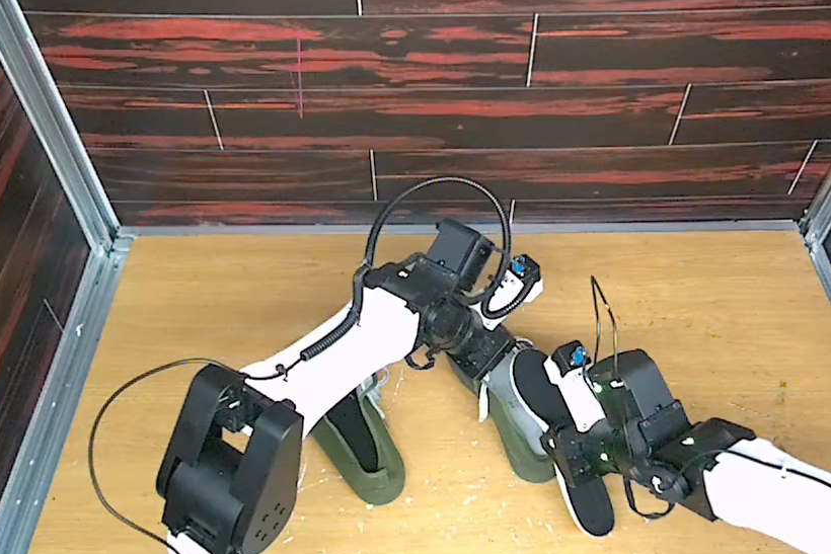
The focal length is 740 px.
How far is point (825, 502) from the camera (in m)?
0.53
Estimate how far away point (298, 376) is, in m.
0.58
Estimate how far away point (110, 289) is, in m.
1.17
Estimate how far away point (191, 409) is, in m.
0.56
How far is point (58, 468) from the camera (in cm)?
96.5
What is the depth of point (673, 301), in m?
1.14
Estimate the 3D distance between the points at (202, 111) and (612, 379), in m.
0.71
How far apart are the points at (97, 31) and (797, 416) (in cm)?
106.4
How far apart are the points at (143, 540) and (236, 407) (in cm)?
11.8
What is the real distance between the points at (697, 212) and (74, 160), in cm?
100.1
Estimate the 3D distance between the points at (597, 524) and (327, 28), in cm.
70.2
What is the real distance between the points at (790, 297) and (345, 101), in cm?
73.8
